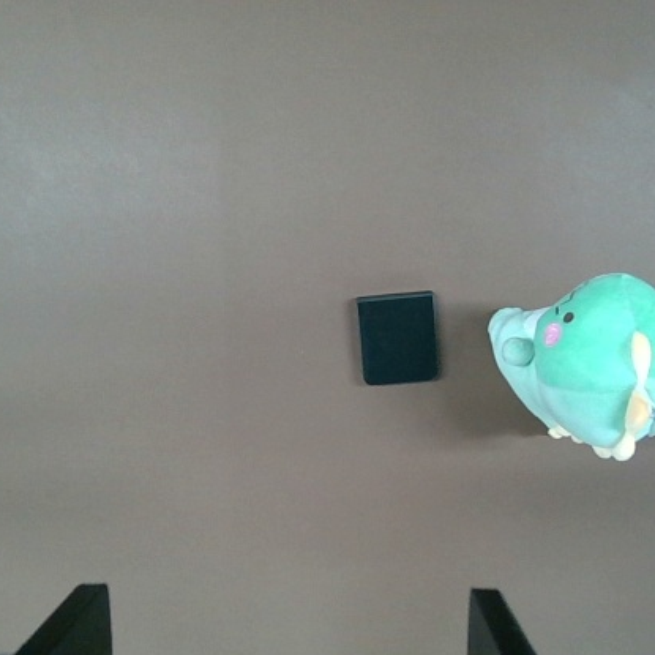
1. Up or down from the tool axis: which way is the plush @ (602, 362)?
up
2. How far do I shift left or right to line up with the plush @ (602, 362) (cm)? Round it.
right by 19 centimetres
